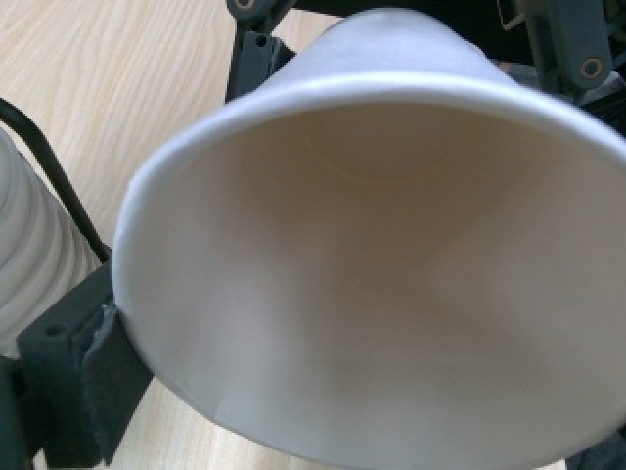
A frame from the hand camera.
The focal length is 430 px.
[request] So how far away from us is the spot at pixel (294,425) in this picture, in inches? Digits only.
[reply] 3.5
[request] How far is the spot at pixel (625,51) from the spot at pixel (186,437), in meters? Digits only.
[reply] 0.233
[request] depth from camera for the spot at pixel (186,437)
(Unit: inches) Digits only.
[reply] 8.5
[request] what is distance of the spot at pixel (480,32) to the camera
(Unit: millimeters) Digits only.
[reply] 138
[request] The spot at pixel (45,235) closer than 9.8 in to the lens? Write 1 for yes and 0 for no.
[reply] 1
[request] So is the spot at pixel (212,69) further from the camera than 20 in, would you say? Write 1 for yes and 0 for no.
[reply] 0
